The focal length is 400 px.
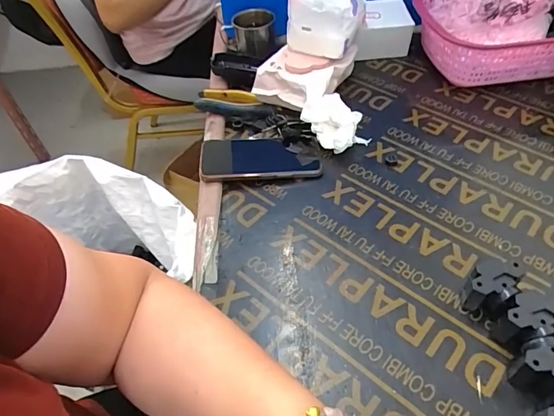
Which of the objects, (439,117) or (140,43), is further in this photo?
(140,43)

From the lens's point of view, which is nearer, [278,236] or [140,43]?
[278,236]

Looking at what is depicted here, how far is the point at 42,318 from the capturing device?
272 millimetres

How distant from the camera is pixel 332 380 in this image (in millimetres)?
371

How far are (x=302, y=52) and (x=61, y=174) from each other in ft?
1.42

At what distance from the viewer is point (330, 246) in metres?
0.47

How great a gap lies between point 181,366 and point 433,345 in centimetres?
23.7

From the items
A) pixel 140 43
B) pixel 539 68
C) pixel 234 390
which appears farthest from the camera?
pixel 140 43

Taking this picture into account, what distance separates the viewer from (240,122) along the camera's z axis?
608 millimetres

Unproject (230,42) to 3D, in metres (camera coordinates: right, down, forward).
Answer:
(-0.089, -0.314, 0.759)

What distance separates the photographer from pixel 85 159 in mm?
638

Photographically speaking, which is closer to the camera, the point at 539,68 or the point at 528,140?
the point at 528,140

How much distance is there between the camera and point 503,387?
0.36 meters

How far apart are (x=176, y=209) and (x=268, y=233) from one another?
7.85 inches

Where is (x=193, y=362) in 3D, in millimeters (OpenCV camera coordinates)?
(-65, 119, 310)

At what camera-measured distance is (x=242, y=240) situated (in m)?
0.48

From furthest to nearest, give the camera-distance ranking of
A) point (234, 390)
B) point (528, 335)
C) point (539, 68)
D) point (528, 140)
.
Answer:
point (539, 68), point (528, 140), point (528, 335), point (234, 390)

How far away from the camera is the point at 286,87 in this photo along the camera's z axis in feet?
1.88

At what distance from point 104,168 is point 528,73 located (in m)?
0.69

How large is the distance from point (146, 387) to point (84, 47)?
1.06m

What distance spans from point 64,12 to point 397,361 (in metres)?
1.18

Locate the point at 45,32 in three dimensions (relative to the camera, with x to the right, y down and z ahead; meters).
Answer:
(-0.638, -0.484, 1.105)

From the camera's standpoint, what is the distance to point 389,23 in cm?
68.2
